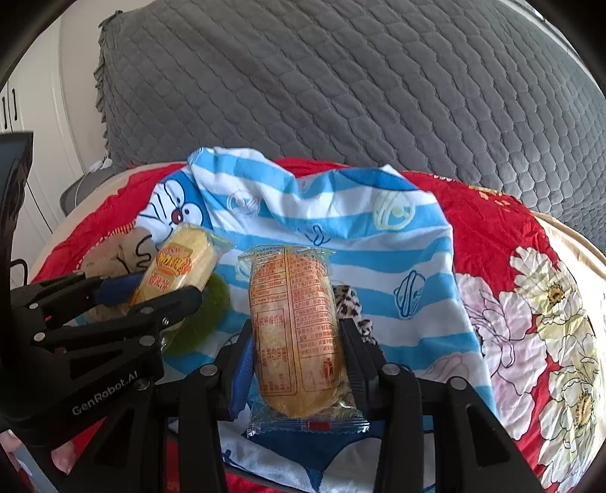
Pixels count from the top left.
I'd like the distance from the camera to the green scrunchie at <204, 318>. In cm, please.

16.8 cm

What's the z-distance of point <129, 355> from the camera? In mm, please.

64 mm

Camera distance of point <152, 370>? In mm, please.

70 mm

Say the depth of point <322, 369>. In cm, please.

8.6 cm

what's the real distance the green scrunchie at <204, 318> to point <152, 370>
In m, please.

0.099 m

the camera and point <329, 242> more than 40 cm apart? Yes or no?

no

